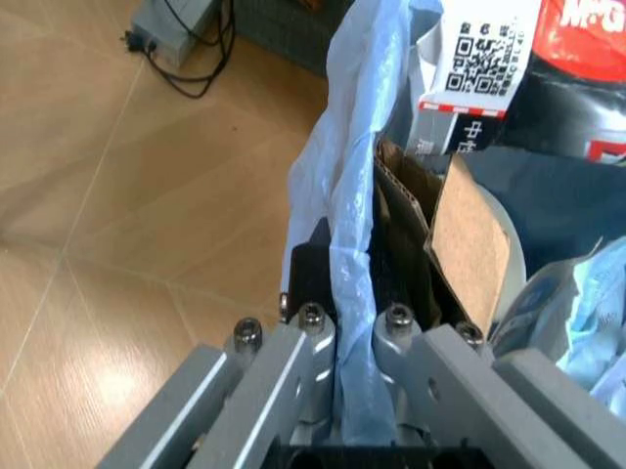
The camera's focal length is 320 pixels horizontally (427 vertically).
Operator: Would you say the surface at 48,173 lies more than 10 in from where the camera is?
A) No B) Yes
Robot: B
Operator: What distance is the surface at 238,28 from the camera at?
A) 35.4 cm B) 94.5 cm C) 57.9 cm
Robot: B
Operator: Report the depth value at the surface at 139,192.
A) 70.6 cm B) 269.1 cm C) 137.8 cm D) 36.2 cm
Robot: A
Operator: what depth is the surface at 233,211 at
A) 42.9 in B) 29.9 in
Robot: B
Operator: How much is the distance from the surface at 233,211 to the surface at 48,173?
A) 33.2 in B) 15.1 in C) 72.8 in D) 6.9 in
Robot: B
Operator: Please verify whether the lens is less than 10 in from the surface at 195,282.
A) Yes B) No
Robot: B
